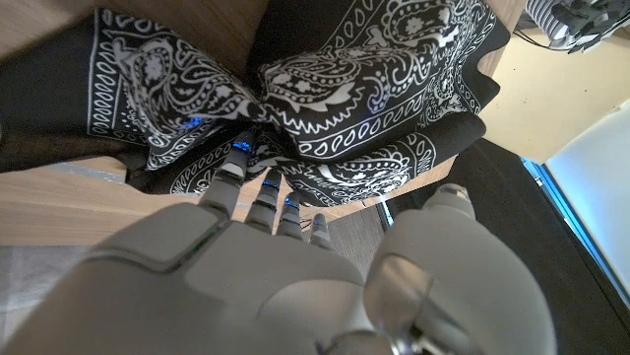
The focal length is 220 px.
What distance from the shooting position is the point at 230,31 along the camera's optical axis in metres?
0.158

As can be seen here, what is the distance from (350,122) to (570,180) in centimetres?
222.5

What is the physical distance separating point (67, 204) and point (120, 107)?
209 millimetres

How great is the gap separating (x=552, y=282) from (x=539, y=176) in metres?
0.679

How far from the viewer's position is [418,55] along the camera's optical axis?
0.136 meters

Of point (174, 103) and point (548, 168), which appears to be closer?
point (174, 103)

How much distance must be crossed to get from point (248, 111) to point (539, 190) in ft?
7.186

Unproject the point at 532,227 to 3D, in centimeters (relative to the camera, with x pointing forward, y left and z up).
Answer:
(153.0, -148.8, -27.1)

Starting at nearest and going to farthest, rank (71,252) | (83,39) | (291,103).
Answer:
1. (291,103)
2. (83,39)
3. (71,252)

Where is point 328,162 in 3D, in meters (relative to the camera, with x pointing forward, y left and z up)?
(0.137, -0.006, 0.013)

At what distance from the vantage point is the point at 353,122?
5.02 inches

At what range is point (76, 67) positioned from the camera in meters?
0.151

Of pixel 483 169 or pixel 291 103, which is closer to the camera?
pixel 291 103

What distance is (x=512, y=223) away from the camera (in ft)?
5.113

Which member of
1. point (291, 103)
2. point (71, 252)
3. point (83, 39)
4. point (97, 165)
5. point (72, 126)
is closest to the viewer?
point (291, 103)

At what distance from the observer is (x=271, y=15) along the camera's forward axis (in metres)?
0.154

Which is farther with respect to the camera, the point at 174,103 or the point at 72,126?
the point at 72,126

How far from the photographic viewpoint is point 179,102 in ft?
0.385

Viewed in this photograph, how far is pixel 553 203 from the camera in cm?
153.9

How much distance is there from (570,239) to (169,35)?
2.269 metres

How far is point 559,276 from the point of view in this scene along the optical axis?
1441 mm

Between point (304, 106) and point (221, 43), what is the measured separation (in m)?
0.100

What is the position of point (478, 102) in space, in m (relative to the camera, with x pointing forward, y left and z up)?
(0.250, -0.183, 0.088)
